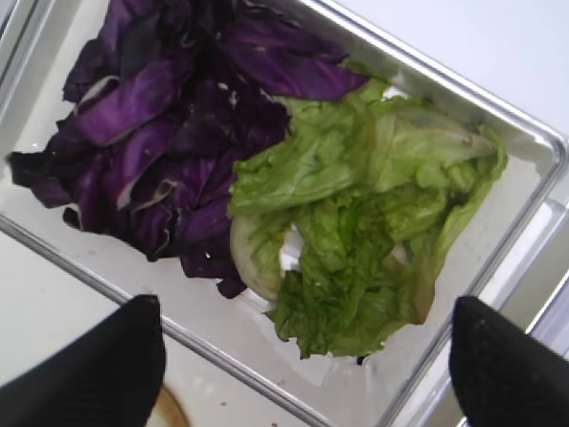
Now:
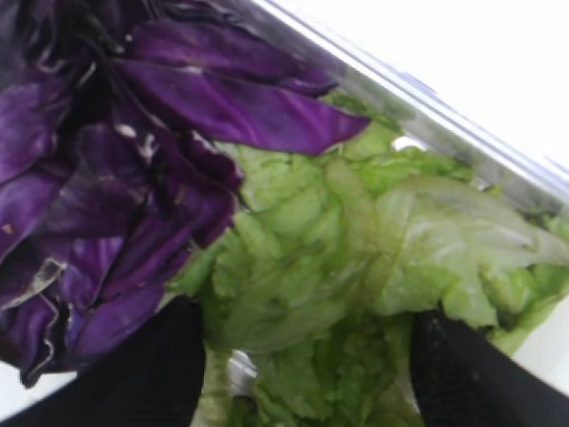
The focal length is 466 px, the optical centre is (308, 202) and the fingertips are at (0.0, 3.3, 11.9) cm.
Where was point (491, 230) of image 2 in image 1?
[444, 134]
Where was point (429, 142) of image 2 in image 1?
[407, 89]
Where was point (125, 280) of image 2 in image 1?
[214, 191]
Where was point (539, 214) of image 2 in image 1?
[472, 123]
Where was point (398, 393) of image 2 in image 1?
[394, 259]
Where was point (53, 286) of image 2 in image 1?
[167, 198]
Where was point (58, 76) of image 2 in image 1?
[189, 50]
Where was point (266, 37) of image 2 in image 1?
[304, 28]
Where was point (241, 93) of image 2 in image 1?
[289, 63]
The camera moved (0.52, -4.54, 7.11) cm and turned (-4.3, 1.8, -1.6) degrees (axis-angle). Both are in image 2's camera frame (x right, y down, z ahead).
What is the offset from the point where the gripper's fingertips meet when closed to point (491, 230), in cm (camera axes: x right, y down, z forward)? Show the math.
Match in image 1: (444, 134)
Lens distortion: small
Without the rotation = (444, 134) rotated by (4.3, -1.8, 1.6) degrees = (432, 102)
Shift in y = 102 − 230 = -128 px
Pixels from centre = 102 − 202 = -100 px
Depth = (focal length × move down − pixels from centre × move ahead) / shift = (466 × (-4.54) − (-100) × 7.11) / (-128) = (-2115.64 − (-711)) / (-128) = -1404.64 / (-128) = 11.0 cm
Right of the camera = (x − centre x) × depth / focal length = (491 − 308) × 11.0 / 466 = 4.3 cm
Down from the camera = (y − centre y) × depth / focal length = (230 − 202) × 11.0 / 466 = 0.7 cm
From the fingertips = (right, down, depth) − fingertips = (4.3, 0.7, 11.0) − (0.0, 3.3, 11.9) = (4.3, -2.6, -0.9) cm
Between the fingers? no
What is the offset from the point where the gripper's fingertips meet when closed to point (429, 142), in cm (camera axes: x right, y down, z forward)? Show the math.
Match in image 1: (407, 89)
Lens distortion: small
Without the rotation = (407, 89) rotated by (4.3, -1.8, 1.6) degrees = (397, 55)
Shift in y = 55 − 142 = -87 px
Pixels from centre = 55 − 202 = -147 px
Depth = (focal length × move down − pixels from centre × move ahead) / shift = (466 × (-4.54) − (-147) × 7.11) / (-87) = (-2115.64 − (-1045.17)) / (-87) = -1070.47 / (-87) = 12.3 cm
Right of the camera = (x − centre x) × depth / focal length = (429 − 308) × 12.3 / 466 = 3.2 cm
Down from the camera = (y − centre y) × depth / focal length = (142 − 202) × 12.3 / 466 = -1.6 cm
From the fingertips = (right, down, depth) − fingertips = (3.2, -1.6, 12.3) − (0.0, 3.3, 11.9) = (3.2, -4.9, 0.4) cm
Between the fingers? no
